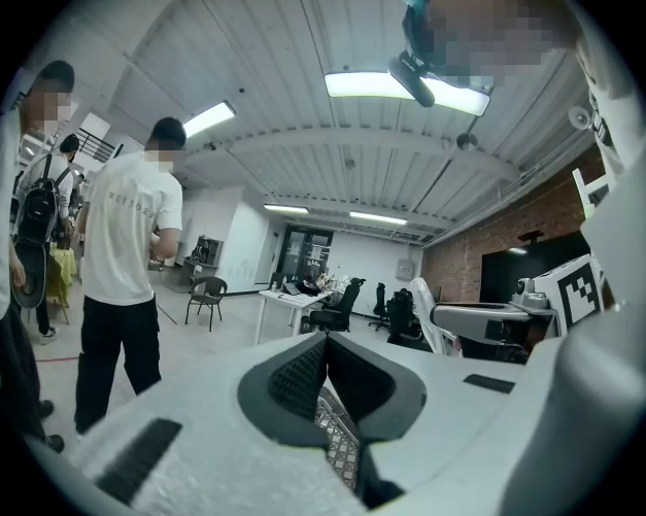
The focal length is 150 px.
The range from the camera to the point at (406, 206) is 9.9 ft.
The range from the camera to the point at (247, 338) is 6.3 ft.
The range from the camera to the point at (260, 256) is 14.5 ft.
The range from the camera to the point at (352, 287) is 7.8 ft.
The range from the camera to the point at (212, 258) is 10.2 ft.
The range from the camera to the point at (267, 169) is 9.0 ft.
